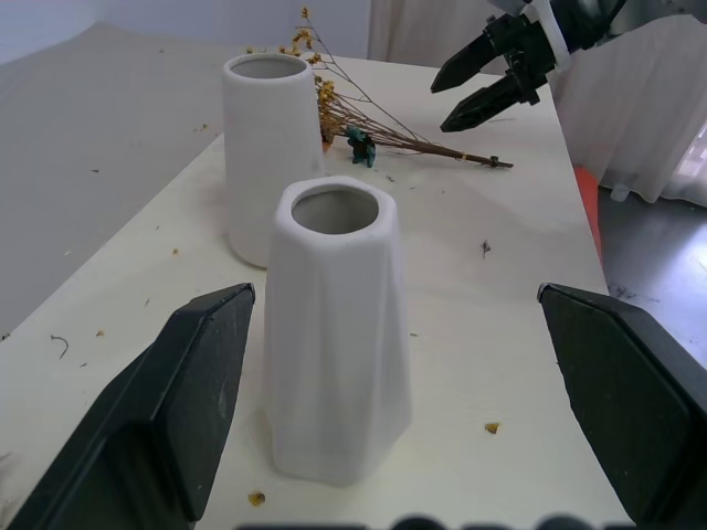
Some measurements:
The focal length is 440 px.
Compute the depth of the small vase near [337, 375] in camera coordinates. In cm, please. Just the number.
16.4
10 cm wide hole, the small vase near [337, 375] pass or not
Yep
